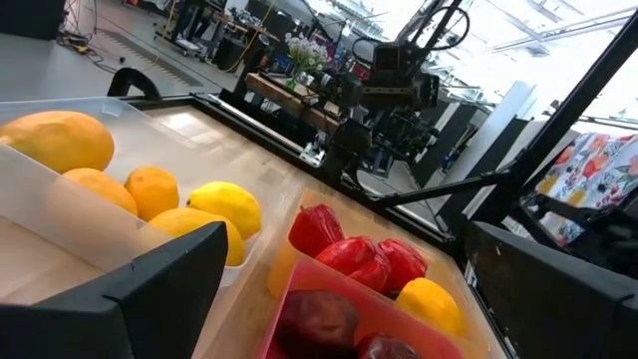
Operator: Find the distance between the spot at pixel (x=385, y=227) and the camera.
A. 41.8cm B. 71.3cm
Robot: B.
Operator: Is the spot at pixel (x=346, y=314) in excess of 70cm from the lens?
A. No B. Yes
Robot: A.
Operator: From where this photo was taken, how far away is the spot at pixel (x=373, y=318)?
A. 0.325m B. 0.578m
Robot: A.
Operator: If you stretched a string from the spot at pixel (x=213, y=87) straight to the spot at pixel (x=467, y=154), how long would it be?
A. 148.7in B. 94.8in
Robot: A.
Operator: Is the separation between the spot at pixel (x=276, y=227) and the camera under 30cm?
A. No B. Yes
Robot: A.
